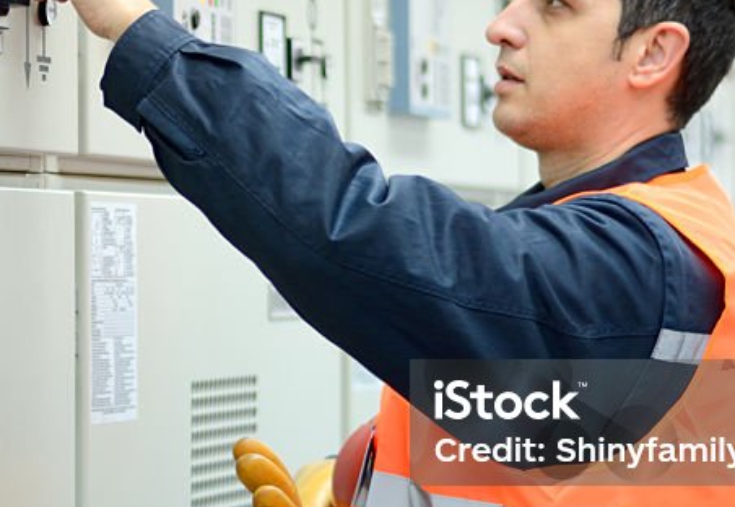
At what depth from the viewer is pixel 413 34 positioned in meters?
3.03

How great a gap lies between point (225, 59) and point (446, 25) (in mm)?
1461

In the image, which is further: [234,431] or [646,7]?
[234,431]

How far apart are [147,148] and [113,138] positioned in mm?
83

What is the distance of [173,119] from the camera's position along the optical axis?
1.76 meters

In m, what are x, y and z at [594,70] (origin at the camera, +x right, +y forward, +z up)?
(0.27, 2.14, 0.22)

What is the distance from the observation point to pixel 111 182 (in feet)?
7.62

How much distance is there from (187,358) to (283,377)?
0.31m

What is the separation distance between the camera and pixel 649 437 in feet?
6.60

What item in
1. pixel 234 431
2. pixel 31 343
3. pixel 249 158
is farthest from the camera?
pixel 234 431

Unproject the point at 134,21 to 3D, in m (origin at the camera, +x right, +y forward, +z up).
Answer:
(-0.24, 1.81, 0.23)

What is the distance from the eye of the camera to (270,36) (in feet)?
8.56

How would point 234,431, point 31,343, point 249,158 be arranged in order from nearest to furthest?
point 249,158 → point 31,343 → point 234,431

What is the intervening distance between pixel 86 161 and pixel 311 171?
1.98 ft

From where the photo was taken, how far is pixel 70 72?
2.16 meters

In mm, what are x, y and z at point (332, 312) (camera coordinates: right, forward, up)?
(-35, 1791, -59)

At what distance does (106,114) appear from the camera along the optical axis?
2233 millimetres

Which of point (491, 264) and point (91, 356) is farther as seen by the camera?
point (91, 356)

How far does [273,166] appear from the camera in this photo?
1730 mm

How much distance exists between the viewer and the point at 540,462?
196cm

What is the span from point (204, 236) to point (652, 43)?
2.30ft

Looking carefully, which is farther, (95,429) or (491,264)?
(95,429)

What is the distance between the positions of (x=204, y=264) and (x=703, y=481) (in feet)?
2.63
